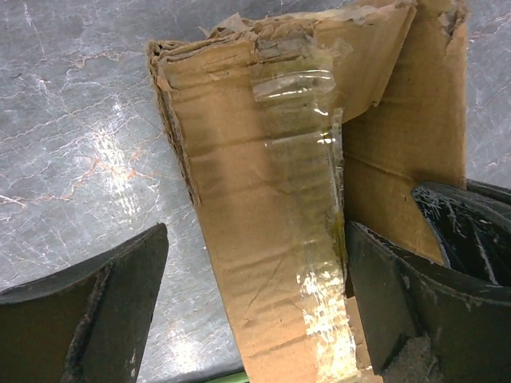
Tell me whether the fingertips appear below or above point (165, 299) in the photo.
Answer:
above
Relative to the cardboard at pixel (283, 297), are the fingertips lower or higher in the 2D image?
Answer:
higher
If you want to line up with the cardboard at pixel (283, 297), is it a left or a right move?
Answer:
right
